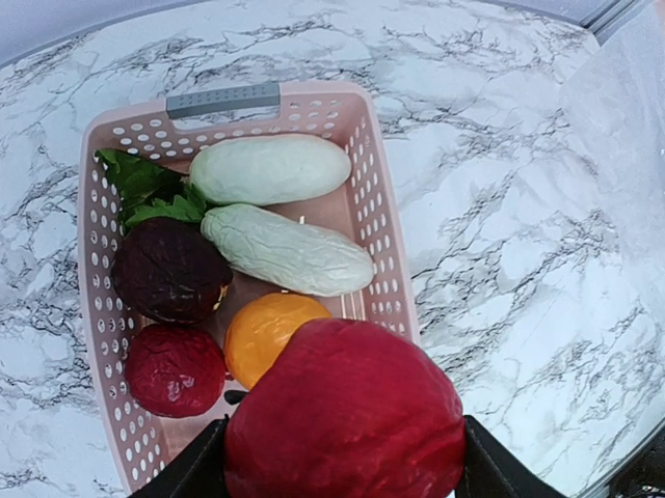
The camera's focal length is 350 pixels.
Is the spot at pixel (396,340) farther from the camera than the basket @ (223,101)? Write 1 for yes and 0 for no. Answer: 0
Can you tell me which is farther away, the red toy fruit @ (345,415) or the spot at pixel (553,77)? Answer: spot at pixel (553,77)
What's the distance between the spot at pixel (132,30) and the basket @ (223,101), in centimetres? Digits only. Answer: 22.7
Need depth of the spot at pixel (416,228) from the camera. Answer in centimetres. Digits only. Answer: 31.5
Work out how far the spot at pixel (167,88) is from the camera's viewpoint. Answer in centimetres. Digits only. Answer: 29.0
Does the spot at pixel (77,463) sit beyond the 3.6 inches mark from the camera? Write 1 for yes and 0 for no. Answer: 1
